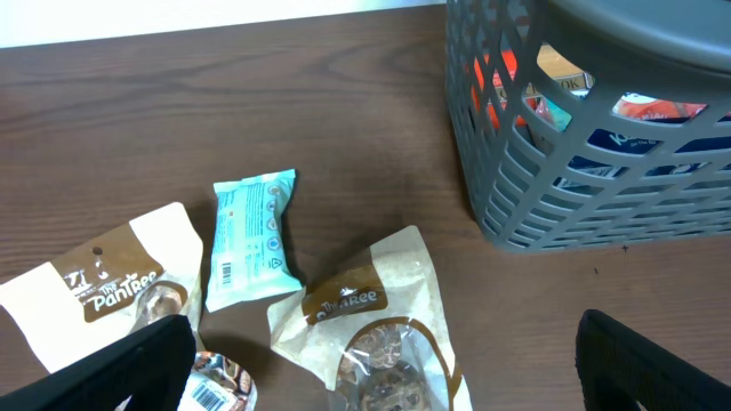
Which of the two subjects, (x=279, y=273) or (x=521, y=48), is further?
(x=279, y=273)

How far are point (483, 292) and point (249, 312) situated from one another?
0.702ft

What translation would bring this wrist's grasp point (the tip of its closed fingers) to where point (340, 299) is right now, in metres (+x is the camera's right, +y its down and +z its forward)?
(-0.021, 0.042, 0.205)

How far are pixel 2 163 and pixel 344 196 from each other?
0.409 m

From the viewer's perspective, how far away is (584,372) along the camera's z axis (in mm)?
87

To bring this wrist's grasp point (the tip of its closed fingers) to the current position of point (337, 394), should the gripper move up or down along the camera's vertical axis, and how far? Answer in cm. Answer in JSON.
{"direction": "down", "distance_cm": 10.2}

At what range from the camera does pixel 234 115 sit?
444 millimetres

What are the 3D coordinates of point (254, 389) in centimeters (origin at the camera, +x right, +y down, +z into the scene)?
(-8.6, 13.9, 27.9)

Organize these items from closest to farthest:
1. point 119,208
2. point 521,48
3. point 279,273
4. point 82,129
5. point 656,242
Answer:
point 521,48, point 279,273, point 656,242, point 119,208, point 82,129

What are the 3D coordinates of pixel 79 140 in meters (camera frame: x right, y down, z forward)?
(-0.347, -0.078, 0.441)

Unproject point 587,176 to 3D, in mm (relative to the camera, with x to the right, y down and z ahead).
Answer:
(105, -14, 177)

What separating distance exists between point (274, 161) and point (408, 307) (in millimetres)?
222

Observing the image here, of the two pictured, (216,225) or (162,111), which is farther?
(162,111)

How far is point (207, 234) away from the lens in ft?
1.235

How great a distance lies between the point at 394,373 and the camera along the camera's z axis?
0.278 m

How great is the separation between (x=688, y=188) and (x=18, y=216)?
587 millimetres

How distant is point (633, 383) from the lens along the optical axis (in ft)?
0.227

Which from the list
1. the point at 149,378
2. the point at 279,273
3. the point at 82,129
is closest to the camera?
the point at 149,378

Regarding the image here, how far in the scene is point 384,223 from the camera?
372mm

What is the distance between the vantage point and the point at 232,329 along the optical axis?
333 mm

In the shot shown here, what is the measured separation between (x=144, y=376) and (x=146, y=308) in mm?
263

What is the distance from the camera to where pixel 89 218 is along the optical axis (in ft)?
1.288

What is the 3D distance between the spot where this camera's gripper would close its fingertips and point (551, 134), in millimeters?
127

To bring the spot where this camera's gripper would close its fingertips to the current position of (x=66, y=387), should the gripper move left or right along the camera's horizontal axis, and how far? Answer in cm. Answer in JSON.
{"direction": "left", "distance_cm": 5.0}

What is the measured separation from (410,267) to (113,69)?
0.482 m

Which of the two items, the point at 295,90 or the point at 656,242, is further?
the point at 295,90

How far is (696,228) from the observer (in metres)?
0.283
